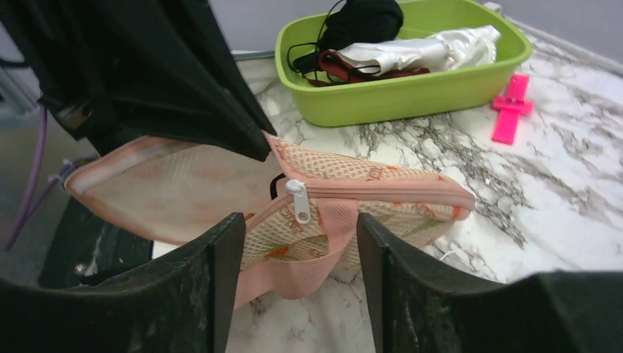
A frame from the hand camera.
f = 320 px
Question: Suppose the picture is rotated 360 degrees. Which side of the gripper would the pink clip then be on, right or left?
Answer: right

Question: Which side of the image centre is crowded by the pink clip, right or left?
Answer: right

